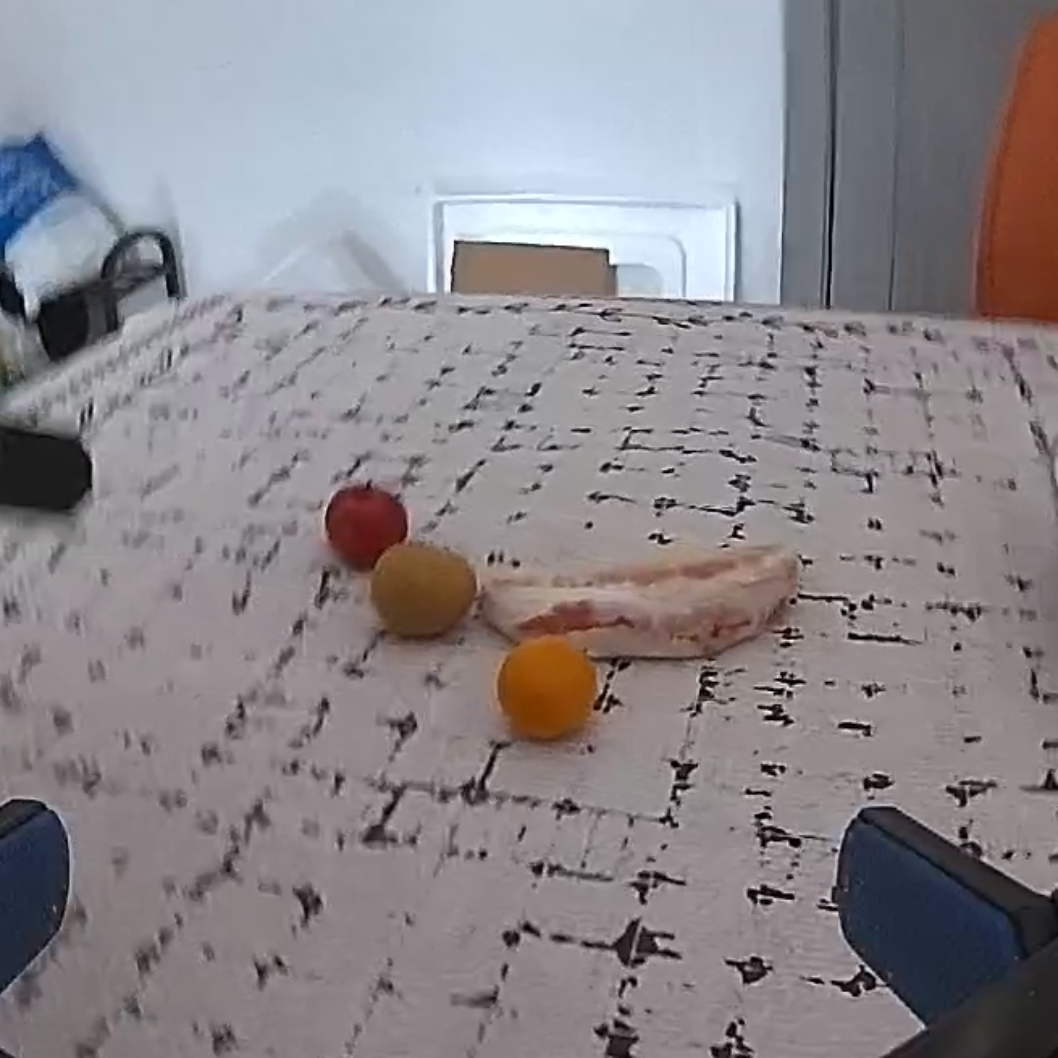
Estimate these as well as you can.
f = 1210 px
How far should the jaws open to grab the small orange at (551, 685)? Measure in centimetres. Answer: It measures about 2.3 centimetres.
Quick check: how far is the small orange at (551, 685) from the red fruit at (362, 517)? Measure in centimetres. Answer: The distance is about 9.3 centimetres.
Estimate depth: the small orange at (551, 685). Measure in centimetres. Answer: Somewhere near 27.3 centimetres.
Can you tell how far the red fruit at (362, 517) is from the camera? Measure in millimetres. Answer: Close to 343 millimetres.
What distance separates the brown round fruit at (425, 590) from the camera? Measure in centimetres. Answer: The depth is 31.6 centimetres.
